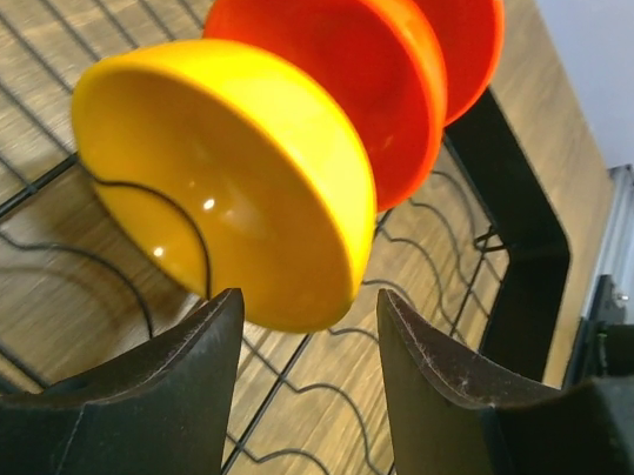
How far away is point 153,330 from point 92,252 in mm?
42

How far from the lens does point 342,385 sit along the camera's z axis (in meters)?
0.264

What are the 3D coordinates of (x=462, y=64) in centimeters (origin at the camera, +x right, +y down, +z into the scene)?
(7.4, -8.8, 23.3)

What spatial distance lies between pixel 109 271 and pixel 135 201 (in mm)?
33

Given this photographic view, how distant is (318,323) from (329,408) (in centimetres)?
11.4

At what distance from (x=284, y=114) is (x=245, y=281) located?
0.271ft

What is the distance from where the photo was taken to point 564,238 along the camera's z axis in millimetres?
343

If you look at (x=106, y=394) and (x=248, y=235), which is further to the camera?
(x=248, y=235)

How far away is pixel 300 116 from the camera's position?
0.414 ft

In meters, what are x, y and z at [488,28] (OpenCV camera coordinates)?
(0.081, -0.098, 0.214)

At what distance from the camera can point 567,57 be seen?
622mm

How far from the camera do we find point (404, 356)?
96mm

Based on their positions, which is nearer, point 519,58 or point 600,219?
point 519,58

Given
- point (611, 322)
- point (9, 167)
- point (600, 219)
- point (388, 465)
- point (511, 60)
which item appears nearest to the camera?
point (9, 167)

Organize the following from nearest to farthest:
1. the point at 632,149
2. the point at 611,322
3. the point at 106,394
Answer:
the point at 106,394 < the point at 611,322 < the point at 632,149

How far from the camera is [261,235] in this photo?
7.09 inches

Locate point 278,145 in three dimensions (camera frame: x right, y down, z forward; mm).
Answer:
(-10, -23, 117)

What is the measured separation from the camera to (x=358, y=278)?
0.463 ft

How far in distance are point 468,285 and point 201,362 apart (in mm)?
301

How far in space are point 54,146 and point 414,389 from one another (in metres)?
0.171

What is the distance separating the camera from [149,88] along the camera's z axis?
0.138 m

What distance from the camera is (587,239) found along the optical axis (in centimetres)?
54.9

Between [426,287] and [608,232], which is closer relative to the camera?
[426,287]
